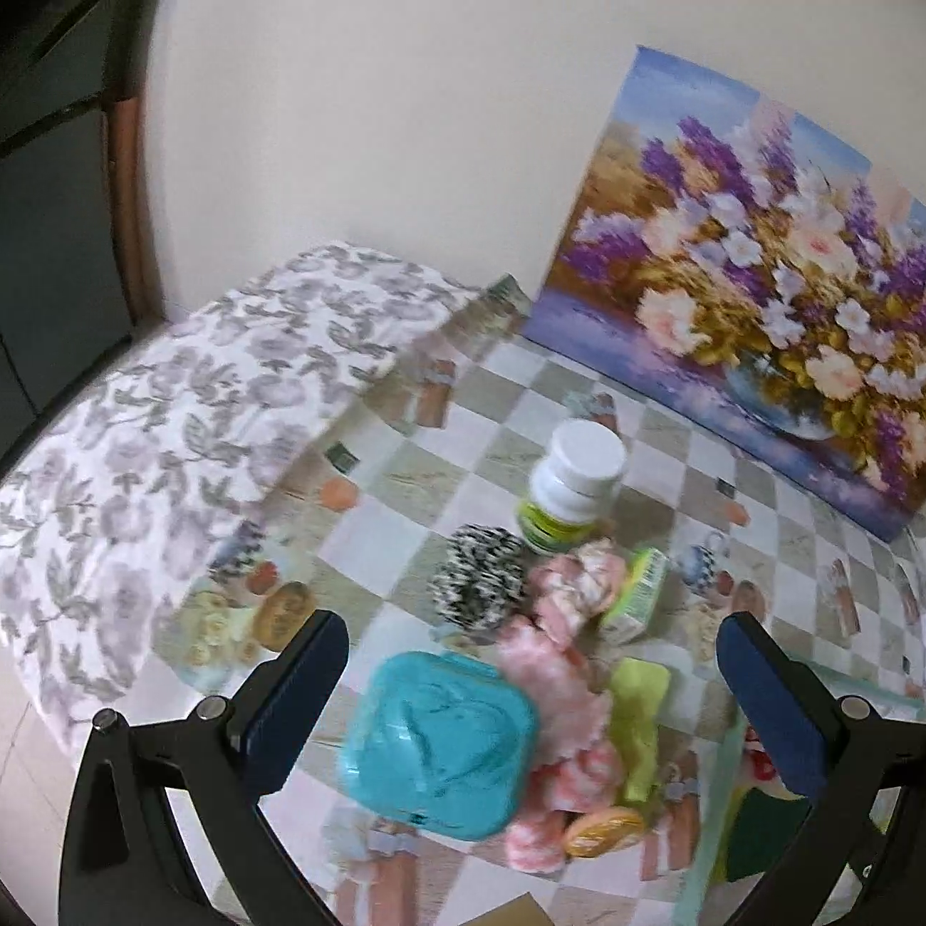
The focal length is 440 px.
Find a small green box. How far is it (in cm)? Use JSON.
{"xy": [637, 595], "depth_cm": 28.5}
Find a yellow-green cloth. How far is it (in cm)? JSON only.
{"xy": [639, 720], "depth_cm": 25.6}
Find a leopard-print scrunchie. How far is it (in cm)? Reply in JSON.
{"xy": [476, 586], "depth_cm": 26.5}
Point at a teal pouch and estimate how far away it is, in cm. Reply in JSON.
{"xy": [441, 745], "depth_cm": 16.5}
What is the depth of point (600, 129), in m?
0.395
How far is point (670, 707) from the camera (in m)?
0.287
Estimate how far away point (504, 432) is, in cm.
41.0
